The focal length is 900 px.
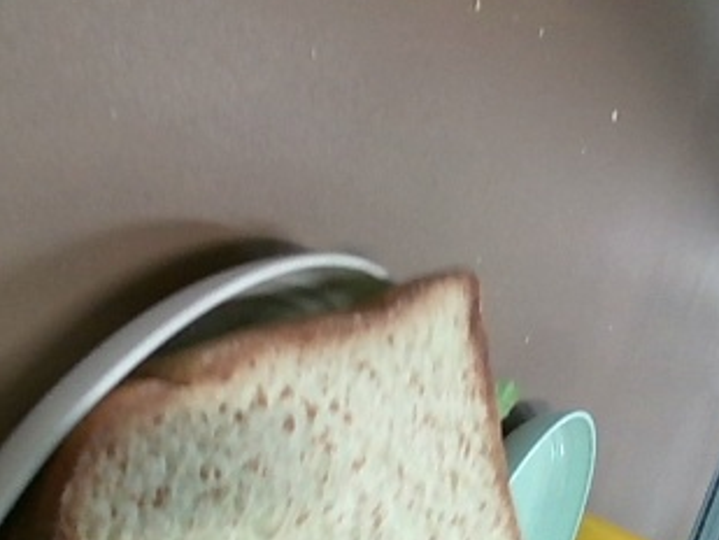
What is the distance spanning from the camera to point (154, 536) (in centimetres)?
20.5

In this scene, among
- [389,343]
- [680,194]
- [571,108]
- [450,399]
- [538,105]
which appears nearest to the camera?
[389,343]

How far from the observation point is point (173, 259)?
232 millimetres

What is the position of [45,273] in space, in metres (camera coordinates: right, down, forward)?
(-0.068, 0.001, 0.201)

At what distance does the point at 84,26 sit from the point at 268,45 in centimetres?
5.7

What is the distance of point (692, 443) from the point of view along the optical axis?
108.8cm

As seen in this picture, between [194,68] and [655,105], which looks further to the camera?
[655,105]

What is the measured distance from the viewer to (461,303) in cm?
27.9

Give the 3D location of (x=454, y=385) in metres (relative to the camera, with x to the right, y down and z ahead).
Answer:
(0.030, 0.035, 0.279)

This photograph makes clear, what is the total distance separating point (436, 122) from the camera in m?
0.318

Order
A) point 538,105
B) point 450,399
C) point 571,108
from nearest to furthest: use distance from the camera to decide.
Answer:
point 450,399 → point 538,105 → point 571,108

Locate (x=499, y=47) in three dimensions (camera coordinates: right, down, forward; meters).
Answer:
(0.053, -0.085, 0.337)

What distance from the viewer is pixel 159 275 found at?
0.230 m

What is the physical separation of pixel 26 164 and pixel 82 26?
3.0 centimetres

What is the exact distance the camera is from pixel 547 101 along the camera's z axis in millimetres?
393

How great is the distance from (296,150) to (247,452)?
0.087 meters

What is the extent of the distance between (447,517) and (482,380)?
0.044 meters

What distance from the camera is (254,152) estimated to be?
24.4 cm

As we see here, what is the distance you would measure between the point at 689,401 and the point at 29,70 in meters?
0.920

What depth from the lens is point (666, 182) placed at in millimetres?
597

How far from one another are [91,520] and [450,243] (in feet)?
0.655

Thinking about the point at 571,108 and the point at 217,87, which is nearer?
the point at 217,87

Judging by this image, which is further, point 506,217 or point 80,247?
point 506,217
